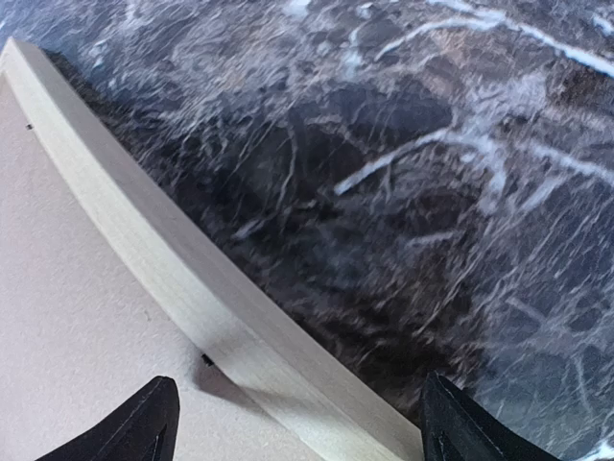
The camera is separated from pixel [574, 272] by 8.4 centimeters.
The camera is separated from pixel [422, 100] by 9.5 centimeters.
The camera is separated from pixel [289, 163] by 10.9 centimeters.
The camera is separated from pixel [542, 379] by 8.8 centimeters.
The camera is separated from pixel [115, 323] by 11.9 centimeters.
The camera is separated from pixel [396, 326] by 10.2 centimeters.
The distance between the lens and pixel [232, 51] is 11.2 centimeters.
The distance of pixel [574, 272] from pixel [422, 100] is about 7.8 centimeters.
